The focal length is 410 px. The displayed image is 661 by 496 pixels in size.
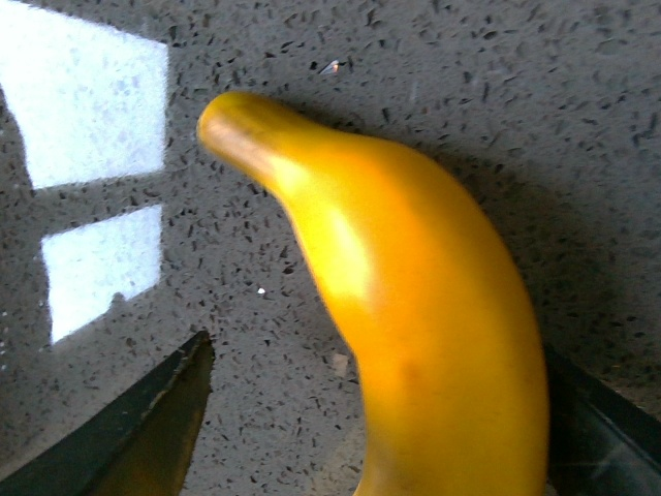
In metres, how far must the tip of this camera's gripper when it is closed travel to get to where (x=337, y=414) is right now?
0.031

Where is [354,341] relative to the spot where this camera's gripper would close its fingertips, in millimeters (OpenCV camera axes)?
(-3, -6, -24)

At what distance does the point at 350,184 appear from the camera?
0.238 feet

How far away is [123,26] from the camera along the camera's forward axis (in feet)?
0.325

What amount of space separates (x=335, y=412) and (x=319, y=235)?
6.5 centimetres

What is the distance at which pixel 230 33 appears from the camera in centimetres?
9.3

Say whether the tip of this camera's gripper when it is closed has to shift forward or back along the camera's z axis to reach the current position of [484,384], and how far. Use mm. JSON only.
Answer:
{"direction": "back", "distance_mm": 35}

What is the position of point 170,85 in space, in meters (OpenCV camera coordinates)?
(-0.039, -0.041, 0.101)

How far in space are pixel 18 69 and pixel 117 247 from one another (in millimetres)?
54

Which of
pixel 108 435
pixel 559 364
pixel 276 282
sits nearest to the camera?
pixel 108 435

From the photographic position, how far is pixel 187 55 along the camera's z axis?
97mm

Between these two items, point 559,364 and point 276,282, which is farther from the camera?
point 276,282

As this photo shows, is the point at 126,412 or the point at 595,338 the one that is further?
the point at 595,338

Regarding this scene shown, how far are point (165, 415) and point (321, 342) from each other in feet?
0.155

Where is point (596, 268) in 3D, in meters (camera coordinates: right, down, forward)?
(0.059, 0.003, 0.091)

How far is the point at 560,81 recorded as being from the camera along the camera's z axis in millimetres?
81

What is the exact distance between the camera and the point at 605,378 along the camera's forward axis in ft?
0.321

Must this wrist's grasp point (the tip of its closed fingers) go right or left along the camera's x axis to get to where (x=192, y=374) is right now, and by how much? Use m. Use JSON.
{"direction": "left", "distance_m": 0.036}

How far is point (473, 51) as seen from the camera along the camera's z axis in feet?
0.273

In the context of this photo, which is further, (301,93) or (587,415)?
(301,93)

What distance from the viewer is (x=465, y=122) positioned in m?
0.087

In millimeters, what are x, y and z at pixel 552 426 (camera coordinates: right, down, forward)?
(46, 36, 84)

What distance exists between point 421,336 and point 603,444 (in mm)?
38

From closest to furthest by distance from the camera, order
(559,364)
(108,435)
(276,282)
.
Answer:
(108,435) → (559,364) → (276,282)

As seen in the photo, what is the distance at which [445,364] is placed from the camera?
0.066 meters

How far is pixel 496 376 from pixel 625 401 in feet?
0.097

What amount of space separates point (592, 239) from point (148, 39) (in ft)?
0.371
